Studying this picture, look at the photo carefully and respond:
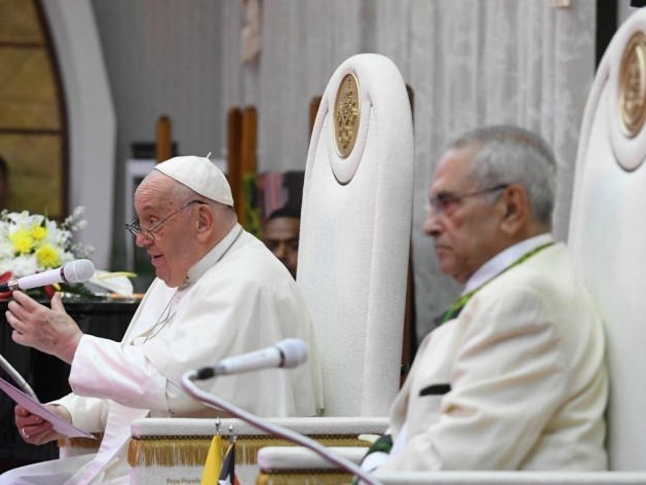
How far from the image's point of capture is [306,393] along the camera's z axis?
283 inches

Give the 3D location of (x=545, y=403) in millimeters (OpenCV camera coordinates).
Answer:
(391, 282, 4590)

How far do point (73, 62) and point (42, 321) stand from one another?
1627 cm

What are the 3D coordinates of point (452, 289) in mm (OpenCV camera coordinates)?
(600, 217, 12133)

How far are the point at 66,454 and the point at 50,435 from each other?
1.15ft

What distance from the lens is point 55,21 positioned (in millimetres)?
23108

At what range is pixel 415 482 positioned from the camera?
179 inches

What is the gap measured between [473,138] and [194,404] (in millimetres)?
2102

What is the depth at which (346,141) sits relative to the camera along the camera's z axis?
743 centimetres

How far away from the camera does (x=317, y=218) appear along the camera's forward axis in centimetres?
779

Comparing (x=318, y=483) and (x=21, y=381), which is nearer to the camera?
(x=318, y=483)

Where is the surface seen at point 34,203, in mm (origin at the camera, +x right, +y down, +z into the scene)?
(-2527, -337, 22920)

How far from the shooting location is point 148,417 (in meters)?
7.18

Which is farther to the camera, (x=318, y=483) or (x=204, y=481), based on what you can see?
(x=204, y=481)

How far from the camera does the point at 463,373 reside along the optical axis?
4688mm

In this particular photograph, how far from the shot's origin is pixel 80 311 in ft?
30.5

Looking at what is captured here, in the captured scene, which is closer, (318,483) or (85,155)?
(318,483)

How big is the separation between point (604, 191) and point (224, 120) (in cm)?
1936

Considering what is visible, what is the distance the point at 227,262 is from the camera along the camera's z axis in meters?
7.36

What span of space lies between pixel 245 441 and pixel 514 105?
4036 millimetres

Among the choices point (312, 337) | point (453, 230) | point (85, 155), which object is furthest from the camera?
point (85, 155)

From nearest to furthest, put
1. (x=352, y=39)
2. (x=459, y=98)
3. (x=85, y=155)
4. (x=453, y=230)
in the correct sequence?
(x=453, y=230) < (x=459, y=98) < (x=352, y=39) < (x=85, y=155)

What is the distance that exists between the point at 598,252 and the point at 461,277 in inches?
13.9
